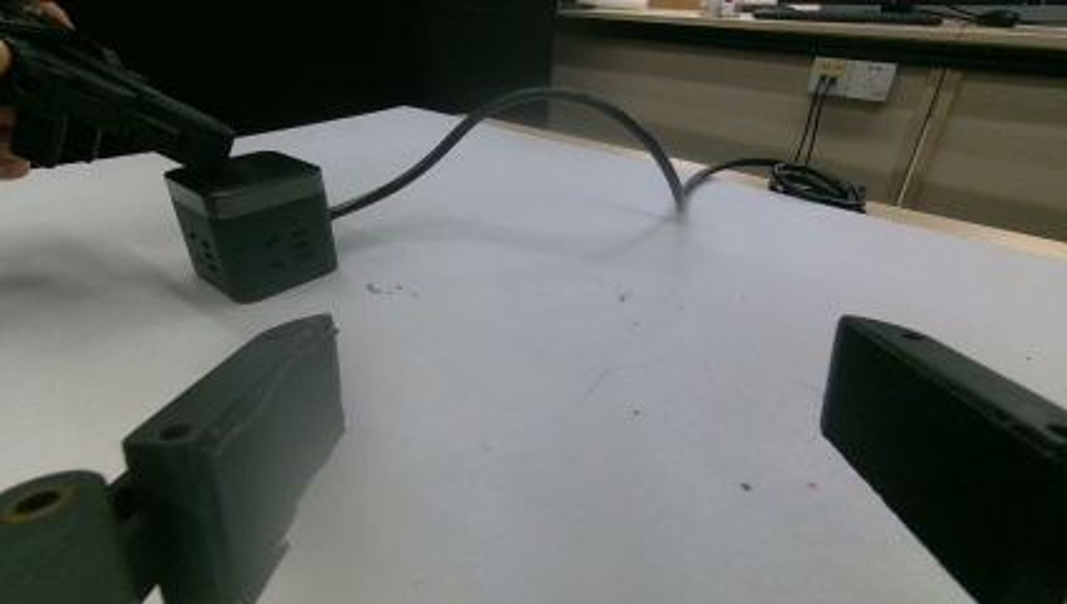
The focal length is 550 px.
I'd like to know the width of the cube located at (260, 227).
Just about 7.1 cm.

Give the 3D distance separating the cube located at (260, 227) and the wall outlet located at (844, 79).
roughly 135.2 cm

